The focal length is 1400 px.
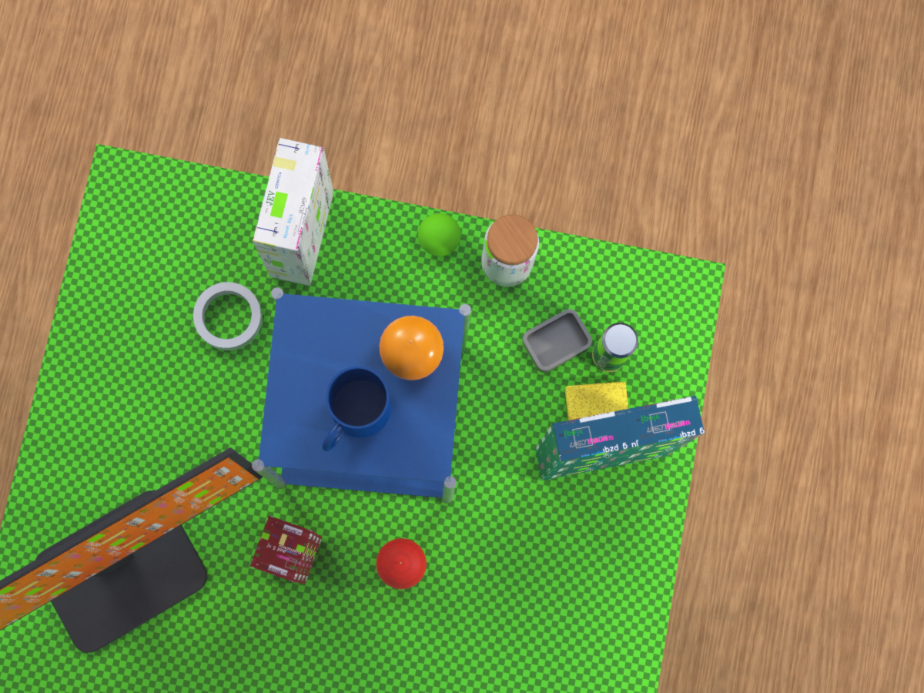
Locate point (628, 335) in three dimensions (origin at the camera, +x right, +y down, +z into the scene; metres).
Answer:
(0.243, -0.016, 2.040)

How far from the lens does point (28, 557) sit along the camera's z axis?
6.868 feet

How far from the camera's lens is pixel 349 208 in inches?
86.70

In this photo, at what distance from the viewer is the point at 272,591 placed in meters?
2.093

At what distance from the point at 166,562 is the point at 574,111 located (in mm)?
1425

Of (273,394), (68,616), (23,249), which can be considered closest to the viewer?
(273,394)

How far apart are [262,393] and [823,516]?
1309 millimetres

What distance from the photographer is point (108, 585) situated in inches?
81.85

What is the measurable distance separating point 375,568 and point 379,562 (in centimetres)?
5.4

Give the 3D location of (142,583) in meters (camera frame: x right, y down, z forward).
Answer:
(-0.476, 0.352, 2.081)

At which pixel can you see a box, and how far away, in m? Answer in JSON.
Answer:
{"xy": [294, 212], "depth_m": 1.970}

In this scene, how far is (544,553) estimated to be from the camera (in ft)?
6.933

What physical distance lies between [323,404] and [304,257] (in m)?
0.287

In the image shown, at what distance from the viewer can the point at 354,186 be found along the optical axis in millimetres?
2980

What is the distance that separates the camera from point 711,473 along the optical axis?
2.888 meters

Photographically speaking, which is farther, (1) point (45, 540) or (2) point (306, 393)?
(1) point (45, 540)

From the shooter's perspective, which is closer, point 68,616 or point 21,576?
point 21,576

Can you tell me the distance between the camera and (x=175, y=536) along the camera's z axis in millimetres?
2094
